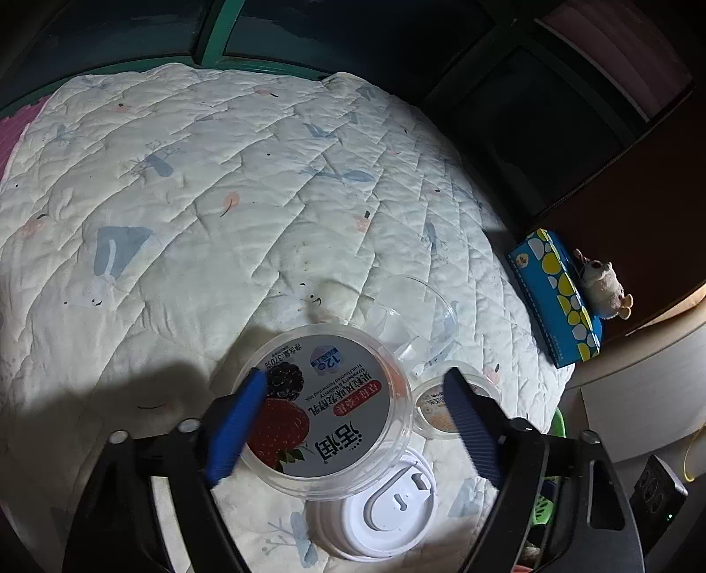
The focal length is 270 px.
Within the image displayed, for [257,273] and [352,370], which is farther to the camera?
[257,273]

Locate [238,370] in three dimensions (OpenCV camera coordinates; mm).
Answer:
(-67, 42, 146)

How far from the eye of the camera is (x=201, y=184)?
0.185 metres

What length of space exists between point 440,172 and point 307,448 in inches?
18.82

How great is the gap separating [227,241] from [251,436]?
0.134 meters

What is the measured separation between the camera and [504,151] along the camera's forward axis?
571 millimetres

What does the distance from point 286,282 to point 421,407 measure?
0.129 metres

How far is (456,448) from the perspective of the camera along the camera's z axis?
7.66 inches

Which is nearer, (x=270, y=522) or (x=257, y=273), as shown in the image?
(x=270, y=522)

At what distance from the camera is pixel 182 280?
149 millimetres

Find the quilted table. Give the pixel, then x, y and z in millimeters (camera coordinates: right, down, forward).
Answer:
(198, 229), at (-111, -51, 169)

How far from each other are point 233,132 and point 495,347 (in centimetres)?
37.9

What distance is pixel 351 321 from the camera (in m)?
0.202

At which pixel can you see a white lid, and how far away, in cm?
[379,516], 12.6 cm

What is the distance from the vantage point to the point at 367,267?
0.235 meters

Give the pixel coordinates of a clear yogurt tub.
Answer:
(326, 406)

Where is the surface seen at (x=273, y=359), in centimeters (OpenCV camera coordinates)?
(-4.0, 3.0, 13.3)

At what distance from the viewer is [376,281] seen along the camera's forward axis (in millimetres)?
232

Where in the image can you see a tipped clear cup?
(414, 318)

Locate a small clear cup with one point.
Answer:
(441,410)

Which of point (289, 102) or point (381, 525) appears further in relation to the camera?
point (289, 102)

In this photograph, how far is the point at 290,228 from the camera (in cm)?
21.1
